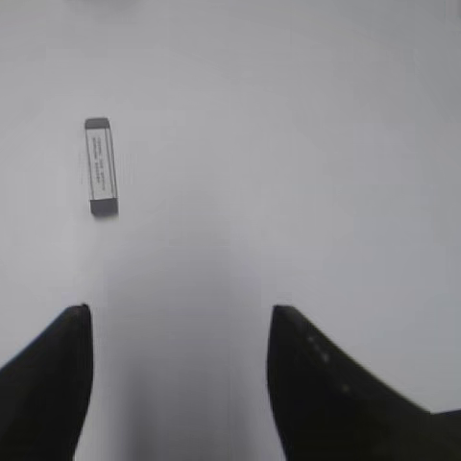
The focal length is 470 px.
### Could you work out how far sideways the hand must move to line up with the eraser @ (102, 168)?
left 1.7 inches

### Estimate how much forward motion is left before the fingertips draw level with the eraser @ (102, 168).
approx. 6.0 inches

